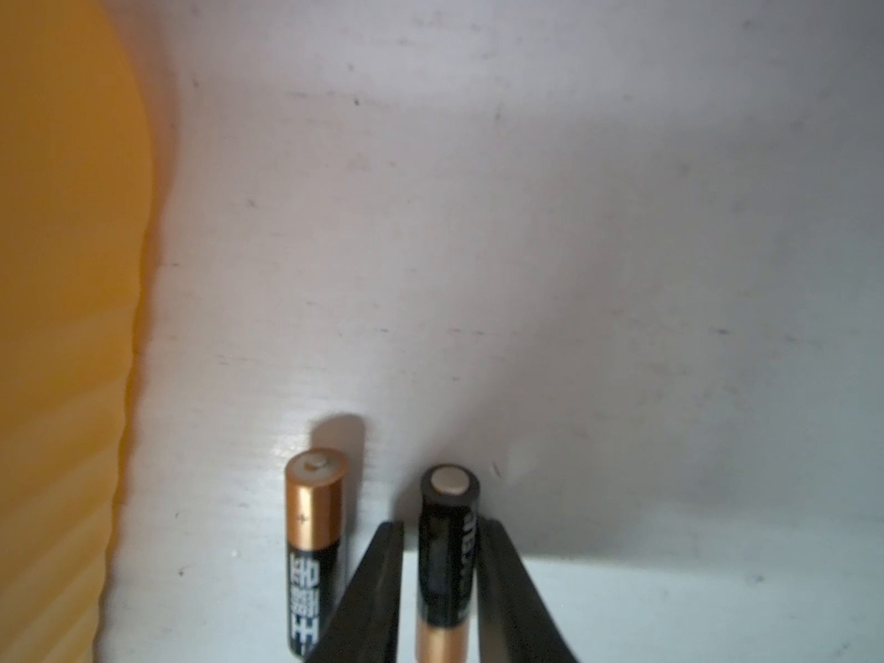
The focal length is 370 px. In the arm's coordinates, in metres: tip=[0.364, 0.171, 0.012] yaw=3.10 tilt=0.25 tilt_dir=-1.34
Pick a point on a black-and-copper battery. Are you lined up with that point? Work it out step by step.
Black-and-copper battery: at (314, 473)
Where the gripper would land: (435, 541)
Gap right in the picture ≈ -0.026 m
Gap up in the picture ≈ 0.022 m
Picture right, in the arm's axes = (cos(yaw), sin(yaw)) = (cos(3.10), sin(3.10)) = (-0.999, 0.042)
Picture up, in the arm's axes = (-sin(yaw), cos(yaw)) = (-0.042, -0.999)
Move = gap right · picture right + gap up · picture up = -0.026 · (-0.999, 0.042) + 0.022 · (-0.042, -0.999) = (0.025, -0.023) m
New position = tip + move = (0.364, 0.171) + (0.025, -0.023) = (0.389, 0.148) m
Length of the move = √(0.025² + (-0.023)²) = 0.034 m
Lined up (within 0.02 m)? 0.034 ≥ 0.02, so no
